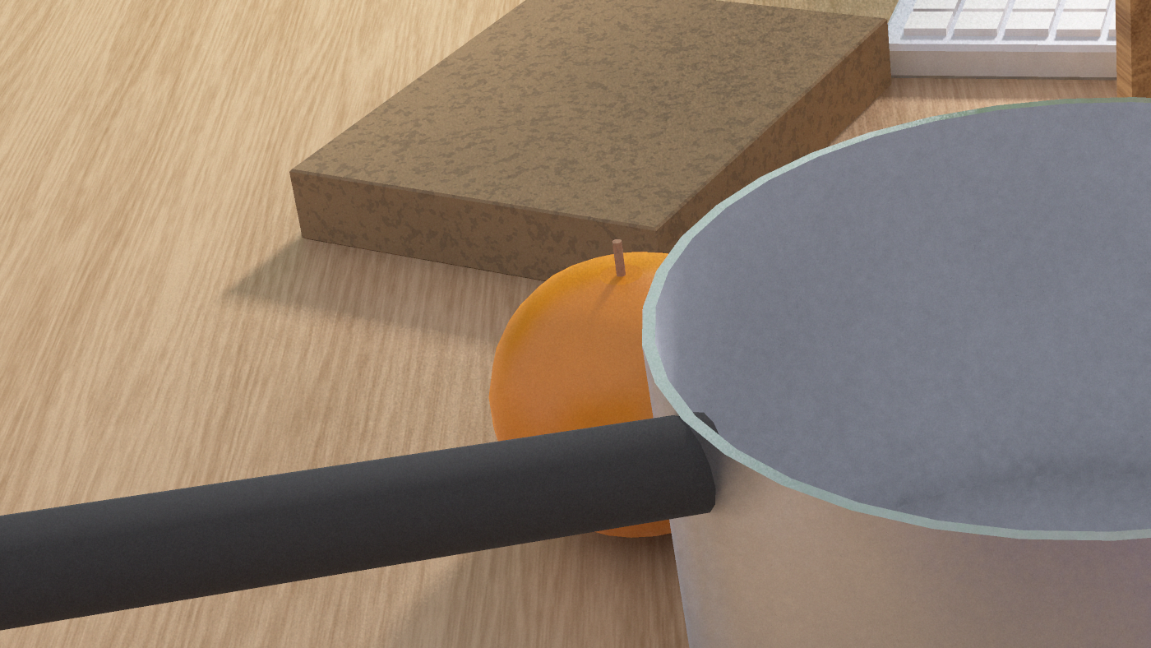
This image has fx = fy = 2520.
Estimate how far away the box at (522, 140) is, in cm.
90.2
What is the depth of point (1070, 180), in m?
0.657
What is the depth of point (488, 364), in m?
0.800
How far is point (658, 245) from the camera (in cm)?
81.0
